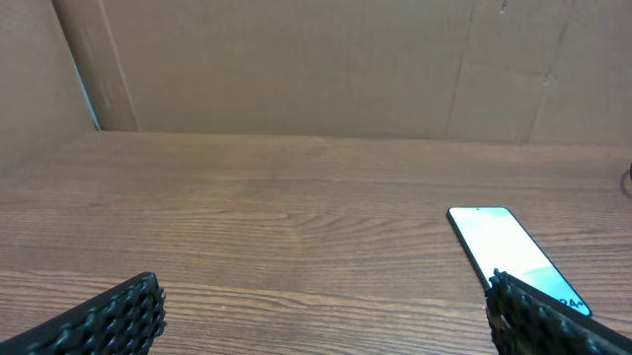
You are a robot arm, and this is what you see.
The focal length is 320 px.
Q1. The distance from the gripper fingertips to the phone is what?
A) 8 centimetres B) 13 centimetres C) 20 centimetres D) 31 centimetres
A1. D) 31 centimetres

